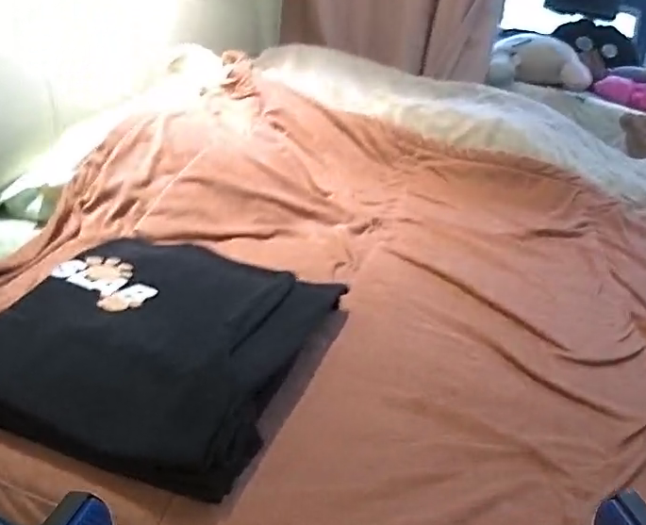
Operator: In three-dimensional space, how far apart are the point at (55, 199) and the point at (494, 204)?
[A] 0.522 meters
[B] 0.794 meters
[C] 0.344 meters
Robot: B
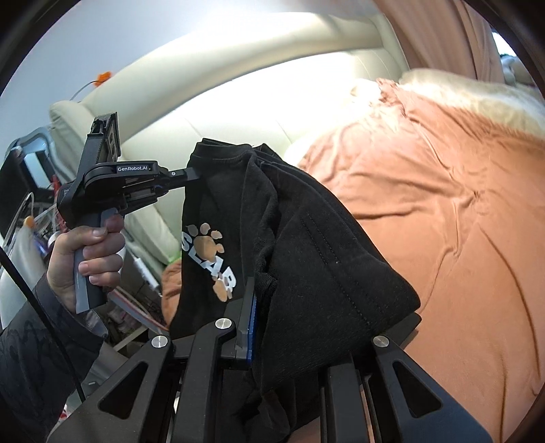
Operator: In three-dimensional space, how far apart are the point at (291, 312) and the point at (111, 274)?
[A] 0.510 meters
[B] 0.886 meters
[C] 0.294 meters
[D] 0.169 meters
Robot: D
